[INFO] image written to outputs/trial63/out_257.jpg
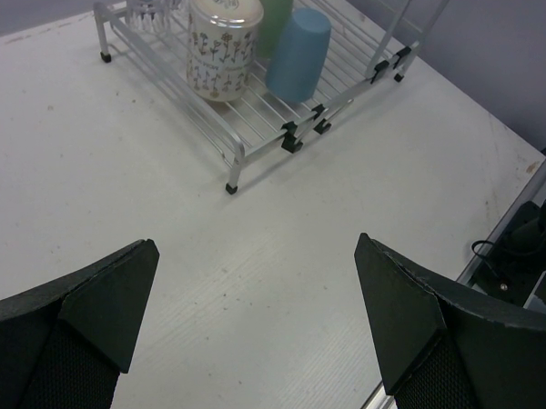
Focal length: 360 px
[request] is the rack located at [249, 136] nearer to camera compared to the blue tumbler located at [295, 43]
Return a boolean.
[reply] False
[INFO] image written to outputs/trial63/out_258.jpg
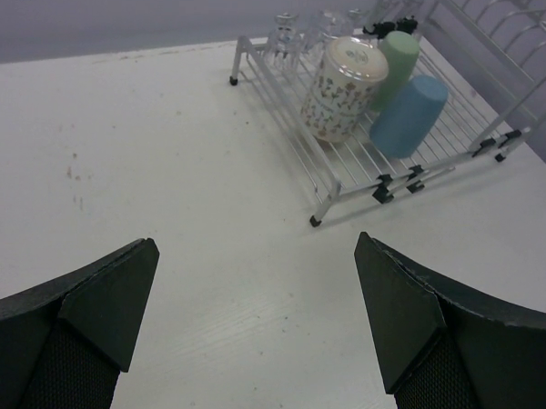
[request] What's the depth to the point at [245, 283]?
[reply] ~43.3 centimeters.
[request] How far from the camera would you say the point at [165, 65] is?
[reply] ~60.6 centimeters.
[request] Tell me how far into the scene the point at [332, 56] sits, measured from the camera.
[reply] ~44.2 centimeters.
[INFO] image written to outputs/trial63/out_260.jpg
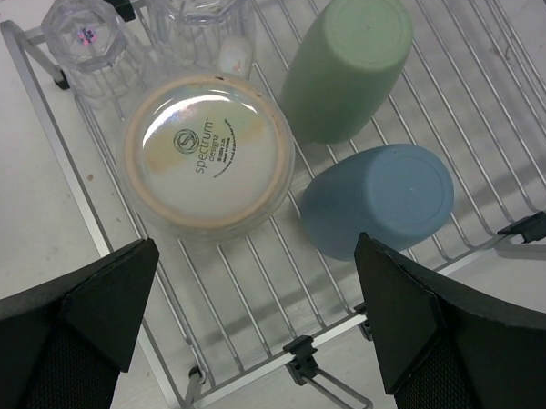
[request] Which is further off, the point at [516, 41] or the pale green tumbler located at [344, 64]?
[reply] The point at [516, 41].
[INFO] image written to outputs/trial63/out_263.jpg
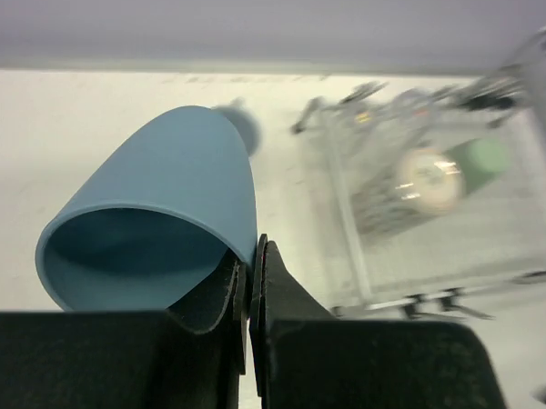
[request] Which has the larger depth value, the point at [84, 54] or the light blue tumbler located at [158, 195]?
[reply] The point at [84, 54].
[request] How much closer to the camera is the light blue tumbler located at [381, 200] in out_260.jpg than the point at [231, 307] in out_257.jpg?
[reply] 21.3 centimeters.
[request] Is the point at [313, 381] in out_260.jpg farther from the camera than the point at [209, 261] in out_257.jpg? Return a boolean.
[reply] False
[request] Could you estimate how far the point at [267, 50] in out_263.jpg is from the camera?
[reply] ~62.1 centimeters.
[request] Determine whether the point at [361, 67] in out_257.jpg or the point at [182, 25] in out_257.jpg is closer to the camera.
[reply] The point at [182, 25] in out_257.jpg.
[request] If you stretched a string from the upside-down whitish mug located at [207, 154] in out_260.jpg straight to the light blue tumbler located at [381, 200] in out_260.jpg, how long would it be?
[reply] ~9.3 centimeters.
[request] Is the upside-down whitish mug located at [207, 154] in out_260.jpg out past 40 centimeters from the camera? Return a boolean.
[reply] False
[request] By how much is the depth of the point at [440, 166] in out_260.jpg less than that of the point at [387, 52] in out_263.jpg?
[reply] 48.3 centimeters.
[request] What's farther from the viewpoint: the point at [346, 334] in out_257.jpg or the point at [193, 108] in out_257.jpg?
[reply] The point at [193, 108] in out_257.jpg.
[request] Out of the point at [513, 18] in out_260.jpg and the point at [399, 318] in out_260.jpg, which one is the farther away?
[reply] The point at [513, 18] in out_260.jpg.
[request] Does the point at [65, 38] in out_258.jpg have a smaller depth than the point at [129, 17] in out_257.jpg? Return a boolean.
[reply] False
